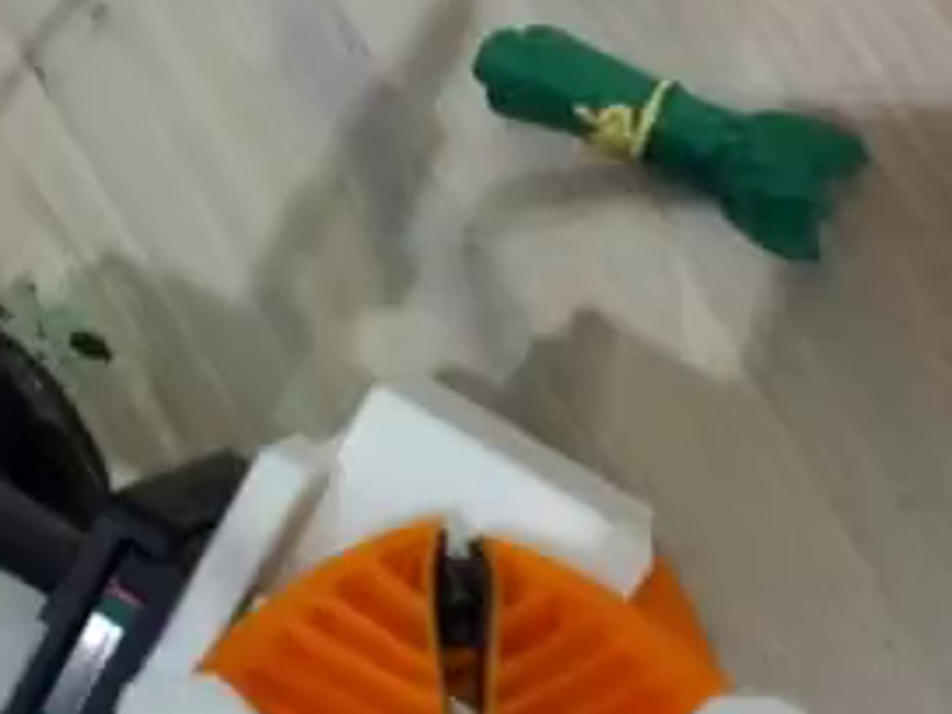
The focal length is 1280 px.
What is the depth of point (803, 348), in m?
0.349
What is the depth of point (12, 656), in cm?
21.4
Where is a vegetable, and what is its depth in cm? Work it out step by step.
Location: (670, 131)
Opposite edges: (499, 31), (835, 203)
Apparent span = sqrt((835 - 499)^2 + (203 - 31)^2) = 377 px
Real span: about 9.7 cm
Depth = focal length * real span / apparent span = 1280 * 9.7 / 377 = 32.9 cm
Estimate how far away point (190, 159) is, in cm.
38.4
